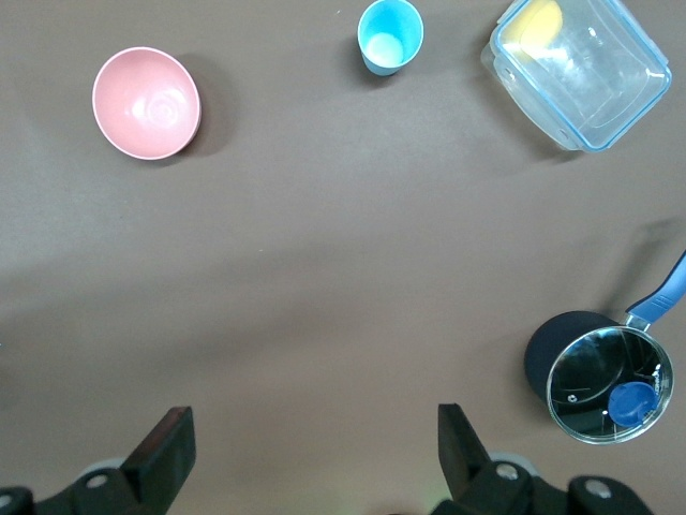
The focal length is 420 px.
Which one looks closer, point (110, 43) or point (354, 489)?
point (110, 43)

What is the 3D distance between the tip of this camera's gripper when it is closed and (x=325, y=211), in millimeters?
450

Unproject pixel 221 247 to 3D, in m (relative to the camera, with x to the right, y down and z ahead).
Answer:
(-0.181, -0.017, 0.604)

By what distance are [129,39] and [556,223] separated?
2.121ft

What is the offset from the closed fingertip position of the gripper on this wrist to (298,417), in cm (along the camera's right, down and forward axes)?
(-6.4, 19.1, 49.1)

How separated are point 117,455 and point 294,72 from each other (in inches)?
25.77

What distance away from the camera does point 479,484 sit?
100 millimetres

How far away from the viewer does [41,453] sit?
66.5 cm

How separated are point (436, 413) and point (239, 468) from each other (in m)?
0.332

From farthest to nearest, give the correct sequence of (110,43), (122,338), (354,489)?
(354,489) > (122,338) > (110,43)

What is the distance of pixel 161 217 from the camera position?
23.45 inches

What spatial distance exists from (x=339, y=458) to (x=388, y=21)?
644mm

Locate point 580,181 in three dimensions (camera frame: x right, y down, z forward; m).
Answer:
(0.335, -0.110, 0.587)

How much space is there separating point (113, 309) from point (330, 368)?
341 mm

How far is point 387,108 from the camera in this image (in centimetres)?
56.9

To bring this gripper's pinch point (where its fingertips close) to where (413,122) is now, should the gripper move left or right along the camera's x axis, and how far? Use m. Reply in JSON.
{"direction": "right", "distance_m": 0.104}

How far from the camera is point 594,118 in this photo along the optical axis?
52.2 cm

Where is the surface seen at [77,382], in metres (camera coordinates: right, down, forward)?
(-0.419, 0.193, 0.642)

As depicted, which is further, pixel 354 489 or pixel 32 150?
pixel 354 489

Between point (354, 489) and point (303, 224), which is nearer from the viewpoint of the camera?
point (303, 224)

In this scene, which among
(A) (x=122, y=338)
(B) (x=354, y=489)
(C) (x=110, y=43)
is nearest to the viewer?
(C) (x=110, y=43)

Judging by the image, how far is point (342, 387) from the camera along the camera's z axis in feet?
2.117

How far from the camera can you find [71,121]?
57.1 centimetres

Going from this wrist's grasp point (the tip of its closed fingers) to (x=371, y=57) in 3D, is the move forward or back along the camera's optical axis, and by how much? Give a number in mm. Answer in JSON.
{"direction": "forward", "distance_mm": 336}

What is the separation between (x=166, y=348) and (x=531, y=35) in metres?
0.659

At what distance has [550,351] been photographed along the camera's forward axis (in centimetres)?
57.2

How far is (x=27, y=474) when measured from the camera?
67.1 cm
